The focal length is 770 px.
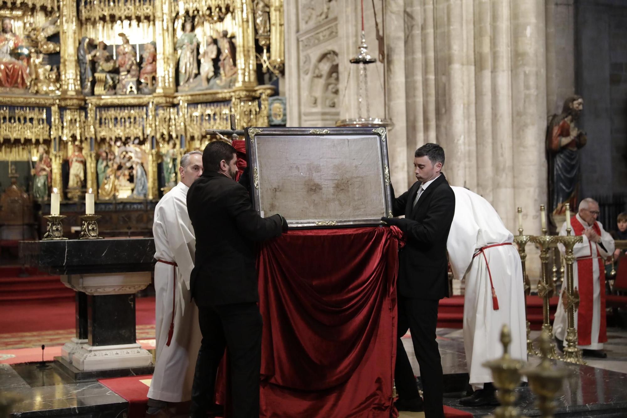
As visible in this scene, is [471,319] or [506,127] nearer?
[471,319]

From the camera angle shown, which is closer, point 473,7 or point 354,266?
point 354,266

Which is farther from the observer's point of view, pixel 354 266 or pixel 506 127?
pixel 506 127

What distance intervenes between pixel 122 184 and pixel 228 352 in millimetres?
10535

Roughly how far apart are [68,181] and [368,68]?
6564 millimetres

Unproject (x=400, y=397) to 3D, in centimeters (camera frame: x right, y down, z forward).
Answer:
(52, 112, 457)

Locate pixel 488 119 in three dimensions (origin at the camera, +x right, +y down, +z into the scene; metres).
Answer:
(2.21, -1.14, 9.72)

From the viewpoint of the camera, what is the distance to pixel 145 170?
1408 cm

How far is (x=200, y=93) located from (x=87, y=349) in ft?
28.8

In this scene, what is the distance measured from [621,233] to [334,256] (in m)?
6.65

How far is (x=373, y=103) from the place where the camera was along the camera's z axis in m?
10.2

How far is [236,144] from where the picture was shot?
15.1ft

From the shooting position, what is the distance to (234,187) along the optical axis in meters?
3.83

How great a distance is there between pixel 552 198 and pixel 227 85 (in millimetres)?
6316

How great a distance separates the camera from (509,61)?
9.74 metres

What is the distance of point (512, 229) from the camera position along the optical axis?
959 centimetres

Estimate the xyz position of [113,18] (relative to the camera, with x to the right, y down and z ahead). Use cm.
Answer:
(-377, -357, 1441)

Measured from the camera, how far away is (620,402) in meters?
4.75

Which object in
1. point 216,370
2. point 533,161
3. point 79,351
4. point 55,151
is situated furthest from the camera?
point 55,151

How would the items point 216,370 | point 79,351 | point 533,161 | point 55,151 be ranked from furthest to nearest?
1. point 55,151
2. point 533,161
3. point 79,351
4. point 216,370

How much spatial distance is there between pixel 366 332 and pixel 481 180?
19.5ft

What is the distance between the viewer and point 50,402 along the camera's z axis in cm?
454

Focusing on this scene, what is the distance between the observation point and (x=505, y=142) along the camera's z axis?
9.70 meters
